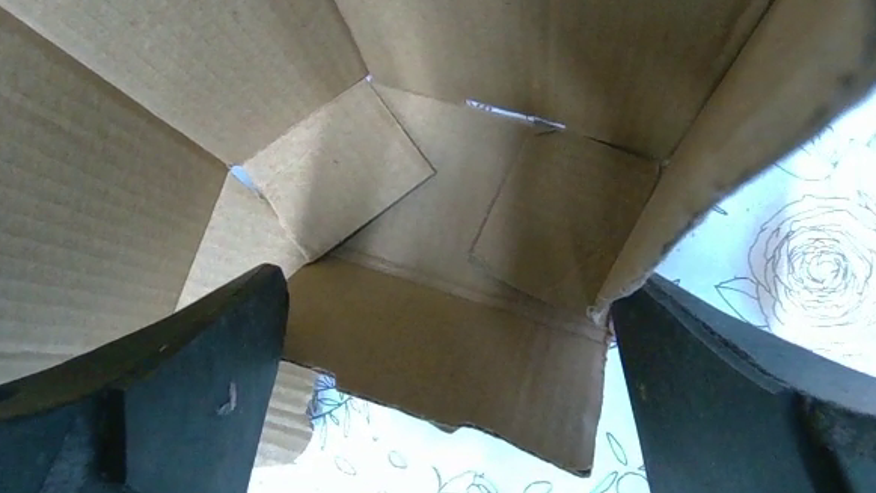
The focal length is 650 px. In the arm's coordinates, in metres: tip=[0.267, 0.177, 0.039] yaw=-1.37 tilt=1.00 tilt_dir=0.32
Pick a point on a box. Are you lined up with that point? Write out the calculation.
Box: at (131, 9)
Spot straight below the gripper: (460, 277)
Gap right in the image ≈ -0.044 m
Gap up in the image ≈ 0.046 m
Image right, in the arm's axes = (cos(yaw), sin(yaw)) = (cos(-1.37), sin(-1.37)) = (0.199, -0.980)
Image up, in the arm's axes = (-sin(yaw), cos(yaw)) = (0.980, 0.199)
Move = gap right × image right + gap up × image up = -0.044 × (0.199, -0.980) + 0.046 × (0.980, 0.199) = (0.036, 0.052) m
Goal = tip + move = (0.267, 0.177) + (0.036, 0.052) = (0.303, 0.229) m
Length of the move = √(0.036² + 0.052²) = 0.063 m
Lined up (within 0.02 m)? 0.063 ≥ 0.02, so no
